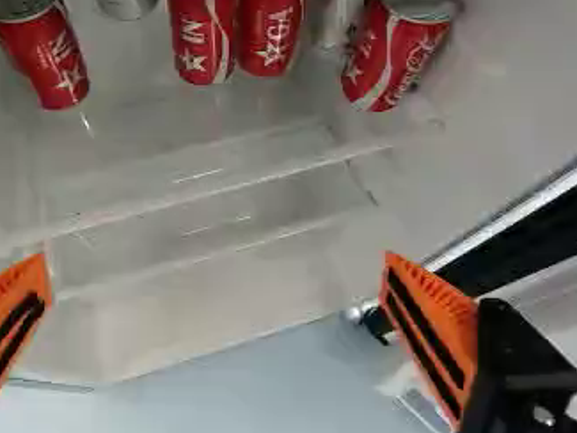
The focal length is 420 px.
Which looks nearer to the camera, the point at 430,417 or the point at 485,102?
the point at 485,102

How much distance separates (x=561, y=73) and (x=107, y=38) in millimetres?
399

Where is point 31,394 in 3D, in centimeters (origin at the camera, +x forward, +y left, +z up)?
(57.2, 36.3, -25.4)

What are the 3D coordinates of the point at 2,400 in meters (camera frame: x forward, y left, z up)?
(0.566, 0.404, -0.263)

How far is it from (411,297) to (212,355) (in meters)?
0.527

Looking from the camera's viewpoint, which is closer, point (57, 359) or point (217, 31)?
point (217, 31)

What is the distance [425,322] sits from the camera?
16.0 cm

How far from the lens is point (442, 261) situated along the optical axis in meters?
0.486

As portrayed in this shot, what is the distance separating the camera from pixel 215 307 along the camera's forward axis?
663 mm

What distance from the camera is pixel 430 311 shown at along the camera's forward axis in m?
0.156

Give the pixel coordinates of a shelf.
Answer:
[139, 128]

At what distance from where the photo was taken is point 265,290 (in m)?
0.692

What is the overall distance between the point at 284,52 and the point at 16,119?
0.250 metres

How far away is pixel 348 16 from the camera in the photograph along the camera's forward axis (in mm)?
358

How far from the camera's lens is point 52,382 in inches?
16.81

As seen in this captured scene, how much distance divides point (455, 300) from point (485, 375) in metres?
0.032

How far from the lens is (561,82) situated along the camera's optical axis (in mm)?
284
